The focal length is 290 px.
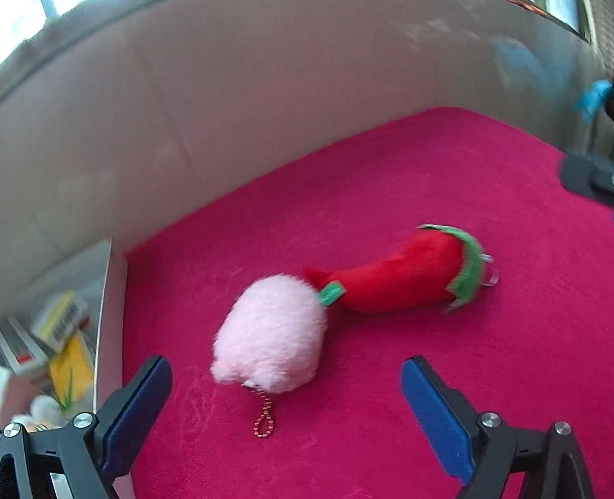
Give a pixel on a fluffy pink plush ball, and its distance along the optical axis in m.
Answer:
(270, 333), 0.142 m

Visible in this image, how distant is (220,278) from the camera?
24.2 cm

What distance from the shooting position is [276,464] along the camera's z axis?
0.424 ft

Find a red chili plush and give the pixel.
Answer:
(398, 278)

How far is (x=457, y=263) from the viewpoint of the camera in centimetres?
15.5

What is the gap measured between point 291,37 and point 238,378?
346 millimetres

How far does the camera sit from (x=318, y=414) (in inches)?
5.82

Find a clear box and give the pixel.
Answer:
(112, 288)

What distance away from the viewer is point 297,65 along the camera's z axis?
300mm

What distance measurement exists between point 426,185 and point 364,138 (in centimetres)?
13.9

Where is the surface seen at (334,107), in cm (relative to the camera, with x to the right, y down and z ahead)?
(3.9, -19.0, 35.6)

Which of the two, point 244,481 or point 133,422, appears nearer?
point 133,422

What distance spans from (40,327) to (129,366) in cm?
11.0

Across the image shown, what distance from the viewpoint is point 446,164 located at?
0.30 metres

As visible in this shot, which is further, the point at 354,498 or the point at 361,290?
the point at 361,290

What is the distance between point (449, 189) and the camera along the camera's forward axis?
26.6 centimetres

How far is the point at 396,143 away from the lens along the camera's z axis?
1.152ft

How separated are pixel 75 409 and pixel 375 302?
233mm

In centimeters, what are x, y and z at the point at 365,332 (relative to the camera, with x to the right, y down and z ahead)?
(3.8, 5.3, 18.0)

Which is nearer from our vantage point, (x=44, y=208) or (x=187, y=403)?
(x=187, y=403)

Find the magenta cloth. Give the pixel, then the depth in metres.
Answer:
(384,454), 0.124 metres
